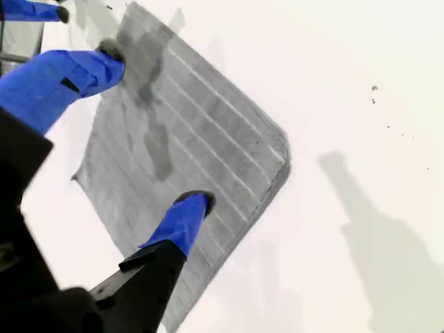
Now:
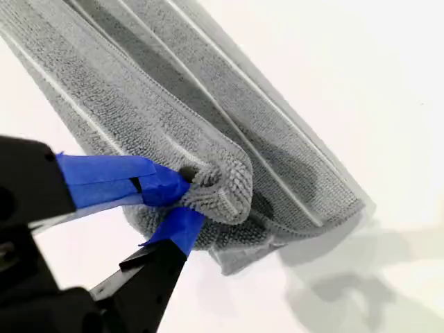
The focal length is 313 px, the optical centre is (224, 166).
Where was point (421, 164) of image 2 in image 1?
[333, 206]
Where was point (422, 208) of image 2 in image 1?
[338, 236]
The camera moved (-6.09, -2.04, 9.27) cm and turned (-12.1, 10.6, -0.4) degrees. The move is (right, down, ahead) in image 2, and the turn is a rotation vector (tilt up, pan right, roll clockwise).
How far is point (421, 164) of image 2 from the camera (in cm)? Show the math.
Same point in image 1: (333, 206)
Lens distortion: small
Corrected for the turn = (333, 206) rotated by (12.1, -10.6, 0.4) degrees = (271, 140)
Shift in x = 271 - 421 = -150 px
Pixels from centre = 271 - 224 = 47 px
Depth = (focal length * move right - pixels from centre * move ahead) / shift = (313 * (-6.09) - 47 * 9.27) / (-150) = (-1906.17 - 435.69) / (-150) = -2341.86 / (-150) = 15.6 cm
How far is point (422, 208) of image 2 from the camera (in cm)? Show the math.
Same point in image 1: (338, 236)
Lens distortion: small
Corrected for the turn = (338, 236) rotated by (12.1, -10.6, 0.4) degrees = (274, 167)
Shift in x = 274 - 422 = -148 px
Pixels from centre = 274 - 224 = 50 px
Depth = (focal length * move right - pixels from centre * move ahead) / shift = (313 * (-6.09) - 50 * 9.27) / (-148) = (-1906.17 - 463.5) / (-148) = -2369.67 / (-148) = 16.0 cm
